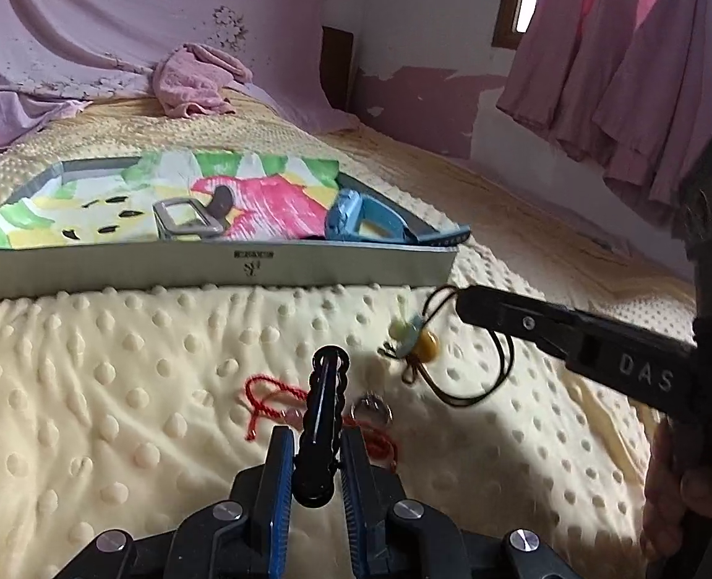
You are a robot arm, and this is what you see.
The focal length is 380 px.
1. Which of the spot at x=151, y=316 or the spot at x=301, y=443 is the shorter distance from the camera?
The spot at x=301, y=443
2. i need the depth for the cream dotted bedspread at pixel x=44, y=405
It may not be in the frame, in which case answer "none".
Approximately 115 mm
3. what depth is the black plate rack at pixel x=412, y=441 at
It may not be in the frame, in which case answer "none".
none
4. What is the range offset of the spot at x=145, y=104 behind the blue watch at pixel x=359, y=217? It may not be in the frame, in which case answer "none".
Approximately 721 mm
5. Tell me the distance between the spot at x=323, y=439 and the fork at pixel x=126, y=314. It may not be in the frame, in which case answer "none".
none
6. Give the depth of the spot at x=282, y=74 relative to the camera.
Approximately 1561 mm
7. Find the shallow grey box and give the pixel. It may not be in the frame, in which case answer "none".
x=211, y=269
8. Give a pixel on the black wavy hair clip, and its distance along the optical axis in mm. It may not be in the frame, in which case answer "none".
x=322, y=405, 123 mm
